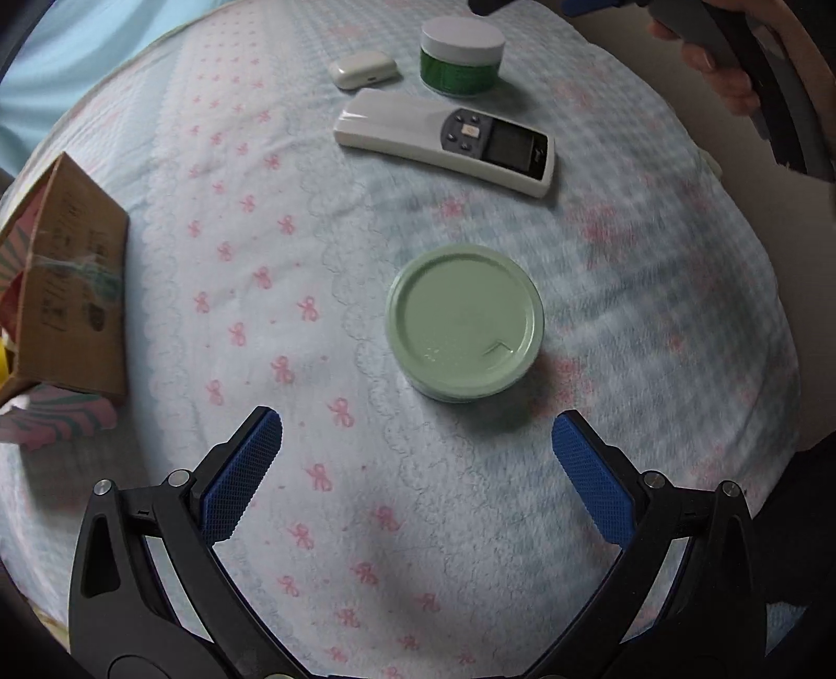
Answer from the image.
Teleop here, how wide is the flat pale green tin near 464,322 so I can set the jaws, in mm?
approx. 71 mm

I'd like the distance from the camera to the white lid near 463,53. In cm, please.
approx. 17.9 cm

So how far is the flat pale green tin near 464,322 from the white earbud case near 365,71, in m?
approx. 0.237 m

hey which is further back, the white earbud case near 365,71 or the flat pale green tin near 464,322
the white earbud case

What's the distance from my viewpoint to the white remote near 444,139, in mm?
approx. 192 mm

